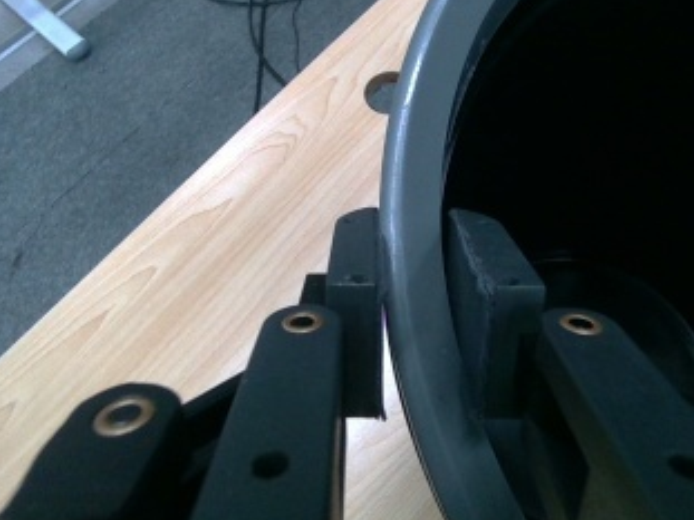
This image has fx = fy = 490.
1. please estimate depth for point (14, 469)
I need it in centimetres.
37.2 cm, roughly.
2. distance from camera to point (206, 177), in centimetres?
44.2 cm.
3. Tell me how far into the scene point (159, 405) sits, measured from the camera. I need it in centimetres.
Its depth is about 6.2 cm.
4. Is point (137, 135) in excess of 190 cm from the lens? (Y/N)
N
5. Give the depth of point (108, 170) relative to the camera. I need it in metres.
The depth is 1.235 m.
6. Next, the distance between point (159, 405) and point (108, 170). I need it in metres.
1.322 m or so.
